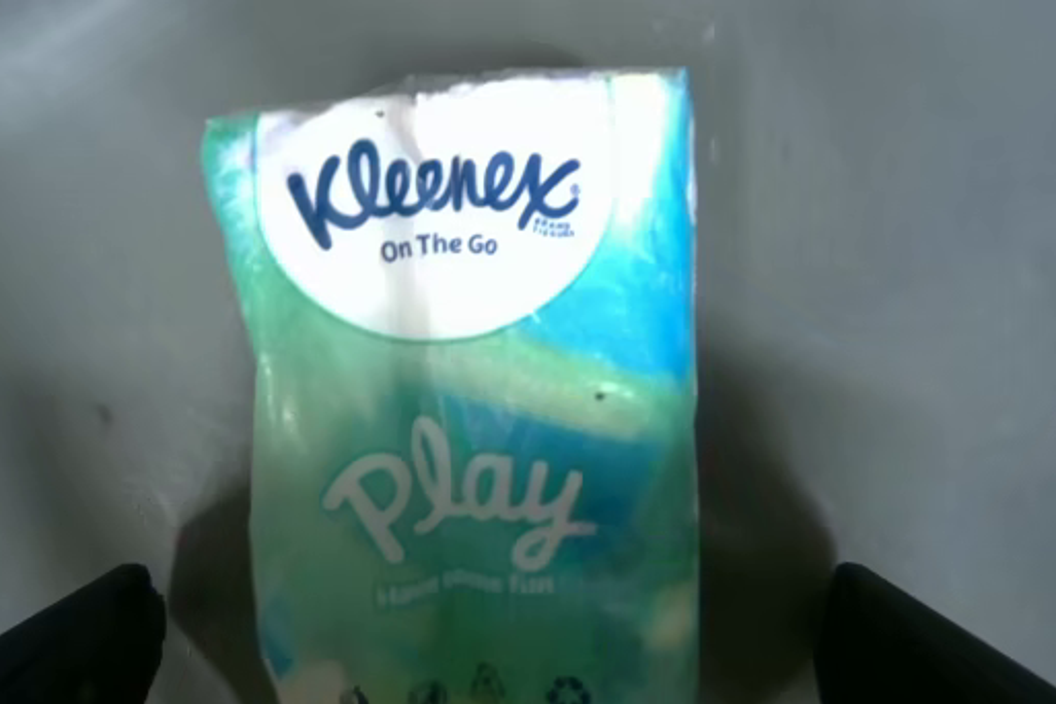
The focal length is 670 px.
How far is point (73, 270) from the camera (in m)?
0.098
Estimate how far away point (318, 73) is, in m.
0.094
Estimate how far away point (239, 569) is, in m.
0.102
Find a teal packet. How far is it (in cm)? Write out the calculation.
Location: (458, 217)
Opposite edges: (255, 415), (693, 402)
Size in pixels = √((693 − 255)² + (415 − 402)²) = 438 px
True size ≈ 4.8 cm
Distance from the camera = focal length × true size ÷ size in pixels = 670 × 4.8 ÷ 438 = 7.3 cm
